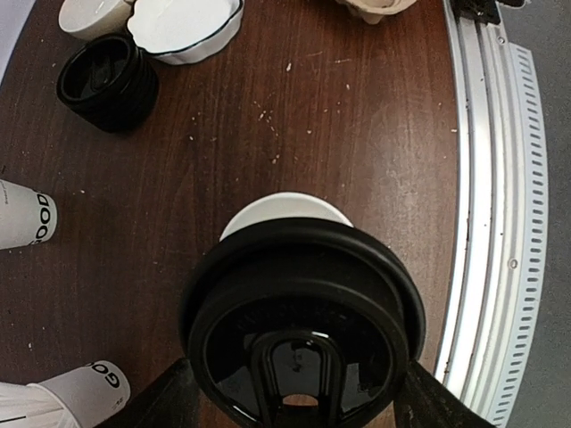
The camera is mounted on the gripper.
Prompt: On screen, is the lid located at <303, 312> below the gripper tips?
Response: No.

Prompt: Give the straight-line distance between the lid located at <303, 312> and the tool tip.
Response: 3.1 cm away.

